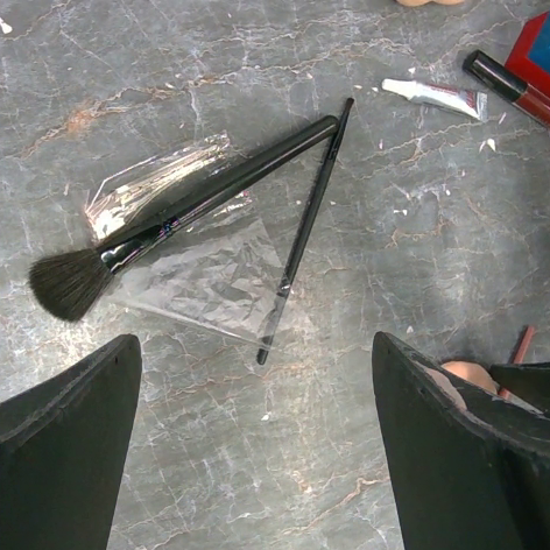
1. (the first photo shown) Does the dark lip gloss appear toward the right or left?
right
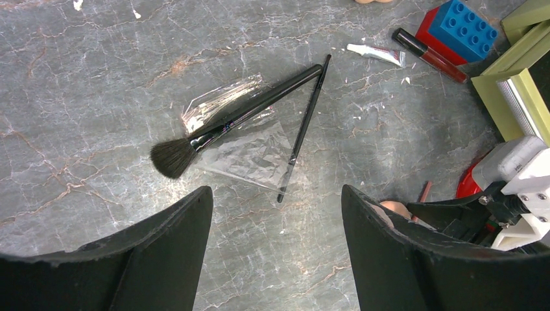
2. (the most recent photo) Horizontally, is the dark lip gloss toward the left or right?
right
